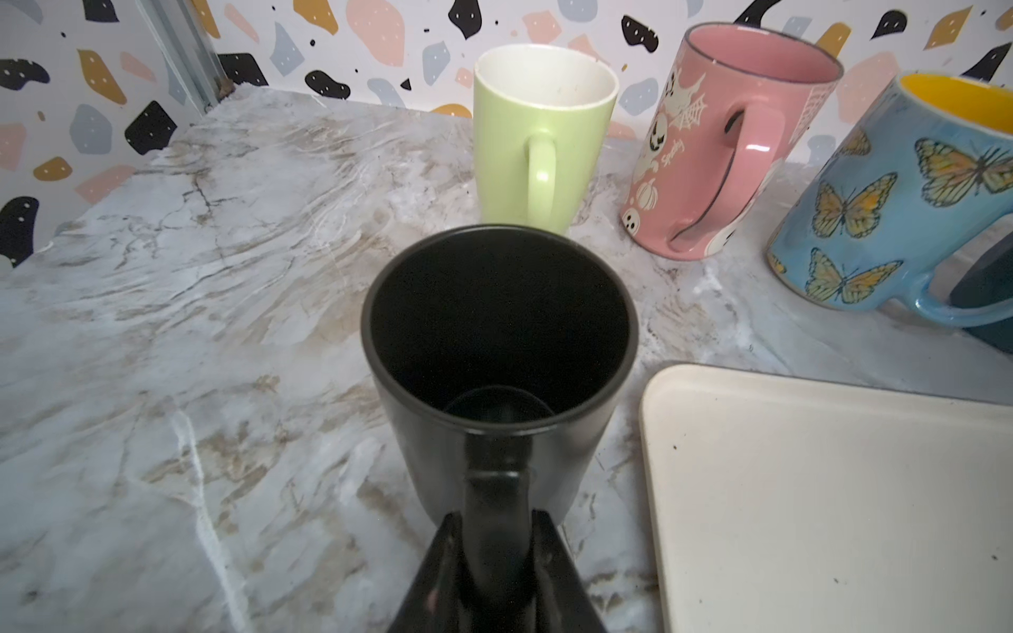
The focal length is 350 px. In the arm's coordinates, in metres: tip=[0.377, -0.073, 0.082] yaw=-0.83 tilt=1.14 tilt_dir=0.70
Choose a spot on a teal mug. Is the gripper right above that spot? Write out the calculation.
Teal mug: pixel (913, 185)
Spot straight below the gripper: (497, 539)
Error right in the picture ≈ 0.225 m
Error up in the picture ≈ 0.157 m
Picture right, in the arm's axes = (cos(yaw), sin(yaw)) = (cos(-0.83), sin(-0.83)) = (0.675, -0.738)
Picture up, in the arm's axes = (-sin(yaw), cos(yaw)) = (0.738, 0.675)
Move = error right × picture right + error up × picture up = 0.225 × (0.675, -0.738) + 0.157 × (0.738, 0.675) = (0.268, -0.060) m
New position = tip + move = (0.377, -0.073) + (0.268, -0.060) = (0.645, -0.133) m
Distance to move = √(0.268² + (-0.060)²) = 0.275 m
Lined up (within 0.02 m)? 0.275 ≥ 0.02, so no
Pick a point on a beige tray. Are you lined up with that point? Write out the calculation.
Beige tray: pixel (831, 497)
Spot straight below the gripper: (497, 539)
Error right in the picture ≈ 0.176 m
Error up in the picture ≈ 0.030 m
Picture right, in the arm's axes = (cos(yaw), sin(yaw)) = (cos(-0.83), sin(-0.83)) = (0.675, -0.738)
Picture up, in the arm's axes = (-sin(yaw), cos(yaw)) = (0.738, 0.675)
Move = error right × picture right + error up × picture up = 0.176 × (0.675, -0.738) + 0.030 × (0.738, 0.675) = (0.141, -0.110) m
New position = tip + move = (0.377, -0.073) + (0.141, -0.110) = (0.518, -0.183) m
Distance to move = √(0.141² + (-0.110)²) = 0.179 m
Lined up (within 0.02 m)? 0.179 ≥ 0.02, so no
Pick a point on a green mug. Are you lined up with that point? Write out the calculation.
Green mug: pixel (546, 90)
Spot straight below the gripper: (497, 539)
Error right in the picture ≈ 0.033 m
Error up in the picture ≈ 0.241 m
Picture right, in the arm's axes = (cos(yaw), sin(yaw)) = (cos(-0.83), sin(-0.83)) = (0.675, -0.738)
Picture up, in the arm's axes = (-sin(yaw), cos(yaw)) = (0.738, 0.675)
Move = error right × picture right + error up × picture up = 0.033 × (0.675, -0.738) + 0.241 × (0.738, 0.675) = (0.200, 0.138) m
New position = tip + move = (0.377, -0.073) + (0.200, 0.138) = (0.577, 0.065) m
Distance to move = √(0.200² + 0.138²) = 0.243 m
Lined up (within 0.02 m)? 0.243 ≥ 0.02, so no
